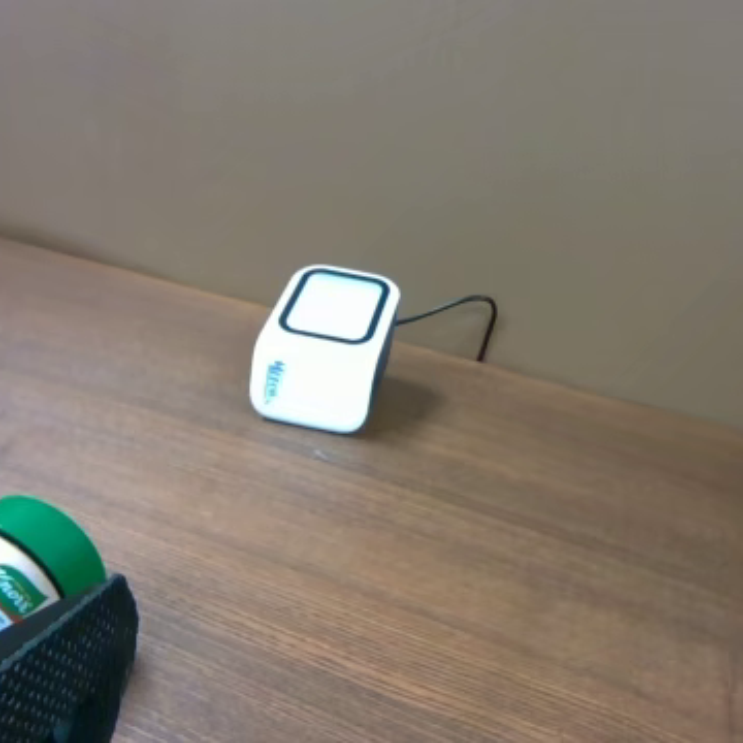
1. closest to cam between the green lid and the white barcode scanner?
The green lid and the white barcode scanner differ in depth, and the closer of them is the green lid.
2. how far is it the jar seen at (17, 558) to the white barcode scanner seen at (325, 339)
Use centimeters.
distance from the jar seen at (17, 558) to the white barcode scanner seen at (325, 339) is roughly 26.0 cm
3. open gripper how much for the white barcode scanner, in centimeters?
The white barcode scanner is approximately 9.4 cm in width.
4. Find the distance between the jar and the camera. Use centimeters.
Seen from the camera, the jar lies at a depth of 25.9 cm.
